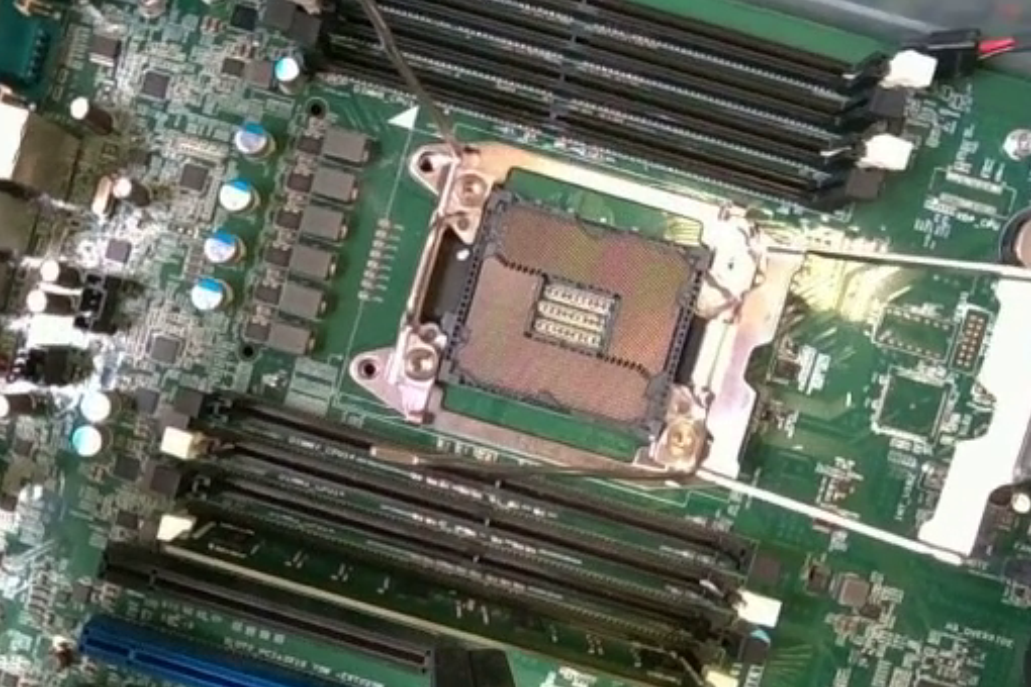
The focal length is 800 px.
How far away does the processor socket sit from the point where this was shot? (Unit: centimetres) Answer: 20.9 centimeters.
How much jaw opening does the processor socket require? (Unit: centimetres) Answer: 5.8 centimeters.
